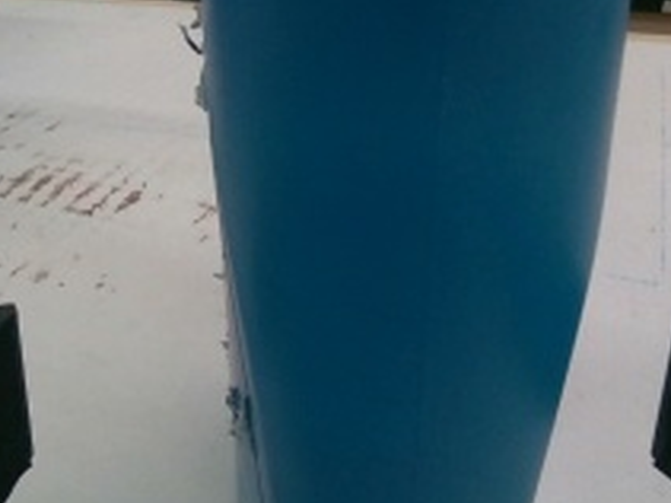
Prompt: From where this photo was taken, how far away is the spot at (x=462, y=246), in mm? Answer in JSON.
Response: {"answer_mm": 69}

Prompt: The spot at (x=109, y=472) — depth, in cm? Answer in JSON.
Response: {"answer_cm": 16.0}

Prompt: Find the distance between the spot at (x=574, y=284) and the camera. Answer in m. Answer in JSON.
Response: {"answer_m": 0.081}

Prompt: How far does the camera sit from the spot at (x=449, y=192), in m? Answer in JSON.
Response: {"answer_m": 0.067}

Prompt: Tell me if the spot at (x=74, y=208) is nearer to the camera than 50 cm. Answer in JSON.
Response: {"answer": true}

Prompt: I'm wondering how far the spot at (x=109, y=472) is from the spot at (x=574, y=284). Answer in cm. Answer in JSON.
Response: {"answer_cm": 12.4}

